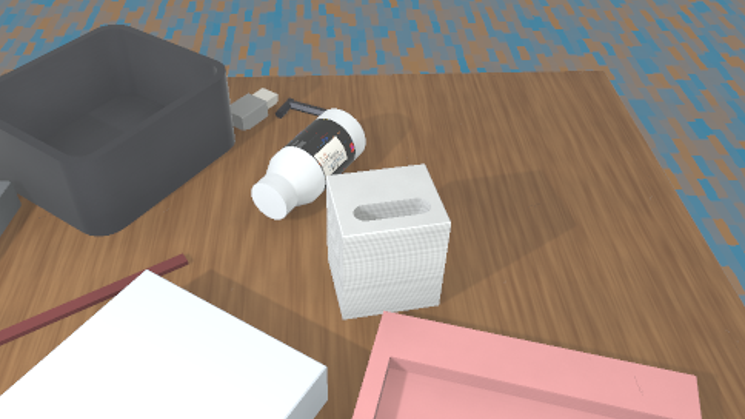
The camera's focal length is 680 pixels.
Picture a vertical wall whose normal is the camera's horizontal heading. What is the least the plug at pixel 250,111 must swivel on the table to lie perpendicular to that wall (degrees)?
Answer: 33°
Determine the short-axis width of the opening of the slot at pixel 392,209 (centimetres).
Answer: 1.4 centimetres
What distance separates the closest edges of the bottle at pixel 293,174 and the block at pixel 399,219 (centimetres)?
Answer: 3.8 centimetres
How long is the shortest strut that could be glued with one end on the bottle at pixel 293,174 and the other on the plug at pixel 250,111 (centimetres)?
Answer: 6.1 centimetres
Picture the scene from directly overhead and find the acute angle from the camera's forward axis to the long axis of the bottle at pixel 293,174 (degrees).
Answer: 29°
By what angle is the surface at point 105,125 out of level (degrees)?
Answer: 0°
